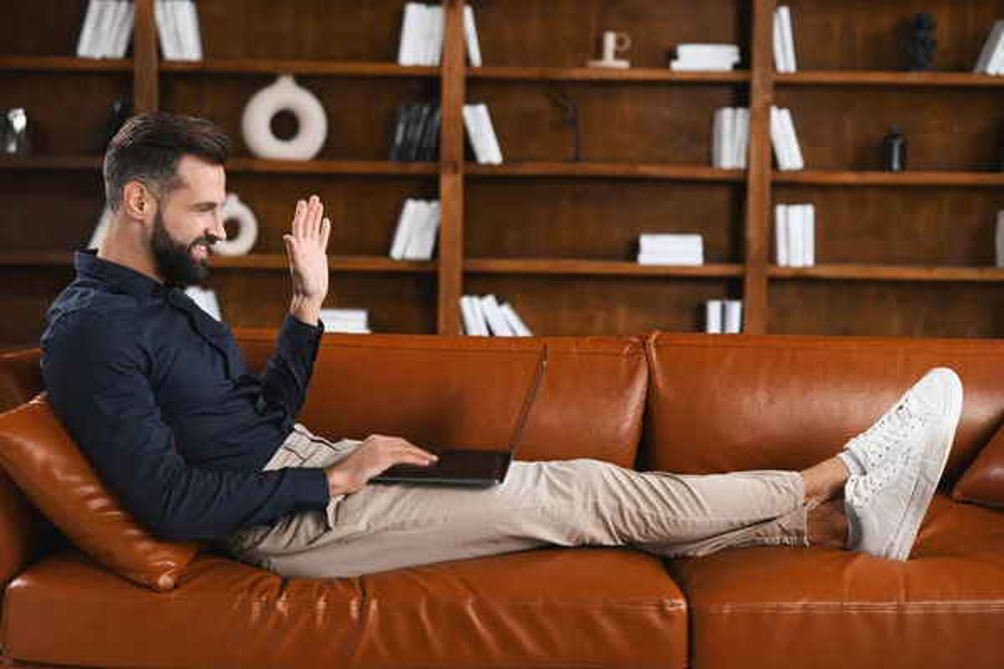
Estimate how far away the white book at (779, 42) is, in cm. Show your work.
Opposite edges: (775, 12), (781, 72)
Physical size ≈ 22.4 cm
Size in pixels = sqrt((781 - 775)^2 + (72 - 12)^2) = 60 px
Focal length ≈ 1190 px
Distance = focal length * physical size / size in pixels = 1190 * 22.4 / 60 = 444.3 cm
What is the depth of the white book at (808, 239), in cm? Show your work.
Opposite edges: (808, 204), (810, 266)
Physical size ≈ 23.2 cm
Size in pixels = sqrt((810 - 808)^2 + (266 - 204)^2) = 62 px
Distance = focal length * physical size / size in pixels = 1190 * 23.2 / 62 = 445.3 cm
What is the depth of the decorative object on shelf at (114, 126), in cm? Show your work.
Opposite edges: (133, 106), (100, 147)
Physical size ≈ 19.6 cm
Size in pixels = sqrt((133 - 100)^2 + (147 - 106)^2) = 53 px
Distance = focal length * physical size / size in pixels = 1190 * 19.6 / 53 = 440.1 cm
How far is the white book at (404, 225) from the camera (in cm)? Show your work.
Opposite edges: (412, 198), (394, 259)
Physical size ≈ 23.7 cm
Size in pixels = sqrt((412 - 394)^2 + (259 - 198)^2) = 64 px
Distance = focal length * physical size / size in pixels = 1190 * 23.7 / 64 = 440.7 cm
